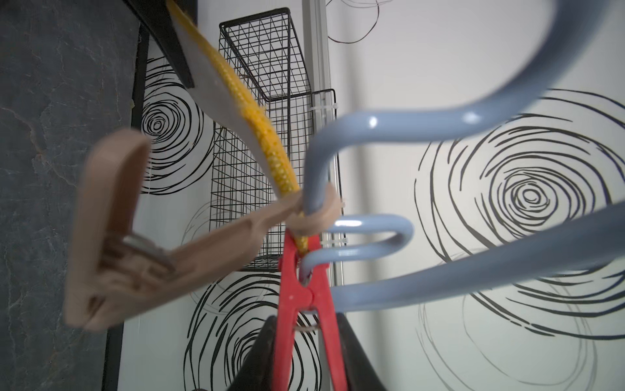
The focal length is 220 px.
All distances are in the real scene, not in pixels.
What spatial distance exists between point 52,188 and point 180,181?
0.179m

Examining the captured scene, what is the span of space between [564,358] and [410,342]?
17.2cm

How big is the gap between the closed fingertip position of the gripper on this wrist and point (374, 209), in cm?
28.5

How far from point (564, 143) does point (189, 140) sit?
639 millimetres

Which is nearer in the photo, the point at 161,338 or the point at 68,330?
the point at 68,330

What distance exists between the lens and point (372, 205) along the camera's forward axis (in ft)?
1.174

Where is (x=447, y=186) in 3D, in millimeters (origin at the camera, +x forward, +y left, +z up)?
(332, -215, 11)

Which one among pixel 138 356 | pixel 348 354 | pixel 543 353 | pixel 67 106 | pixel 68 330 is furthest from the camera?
pixel 138 356

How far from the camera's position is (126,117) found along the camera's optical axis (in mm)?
439

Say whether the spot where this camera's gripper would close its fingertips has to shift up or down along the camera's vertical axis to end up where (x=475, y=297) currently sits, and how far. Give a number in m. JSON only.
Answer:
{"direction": "down", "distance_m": 0.081}

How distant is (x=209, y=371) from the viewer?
390 mm

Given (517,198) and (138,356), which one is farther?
(138,356)

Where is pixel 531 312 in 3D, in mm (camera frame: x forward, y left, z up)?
(281, -291, -142)

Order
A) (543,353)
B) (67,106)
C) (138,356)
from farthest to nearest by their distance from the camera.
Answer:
(138,356) → (67,106) → (543,353)

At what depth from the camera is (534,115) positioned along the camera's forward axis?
0.317m

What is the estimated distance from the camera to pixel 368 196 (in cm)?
36.2

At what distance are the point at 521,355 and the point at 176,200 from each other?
600mm

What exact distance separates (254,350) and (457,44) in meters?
0.491

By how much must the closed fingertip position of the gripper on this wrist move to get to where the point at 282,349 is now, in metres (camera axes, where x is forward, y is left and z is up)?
(-0.023, 0.008, 0.003)

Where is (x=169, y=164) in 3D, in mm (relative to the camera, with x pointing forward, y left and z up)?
(472, 295, 61)

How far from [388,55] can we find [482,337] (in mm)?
435

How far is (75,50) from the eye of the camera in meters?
0.364

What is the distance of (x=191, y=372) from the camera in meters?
0.394

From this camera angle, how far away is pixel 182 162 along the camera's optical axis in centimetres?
46.9

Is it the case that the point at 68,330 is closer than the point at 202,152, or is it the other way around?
the point at 68,330

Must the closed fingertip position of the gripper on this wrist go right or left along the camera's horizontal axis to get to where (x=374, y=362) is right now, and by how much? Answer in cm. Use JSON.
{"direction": "right", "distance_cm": 10.1}

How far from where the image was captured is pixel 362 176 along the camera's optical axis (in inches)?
14.58
